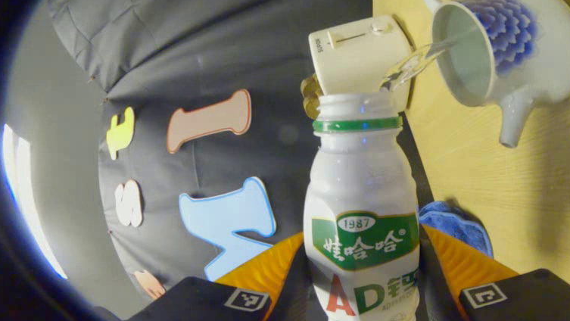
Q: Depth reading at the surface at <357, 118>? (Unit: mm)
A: 95 mm
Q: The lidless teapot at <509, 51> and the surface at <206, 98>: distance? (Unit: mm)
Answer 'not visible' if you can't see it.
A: 799 mm
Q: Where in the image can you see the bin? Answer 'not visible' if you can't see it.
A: not visible
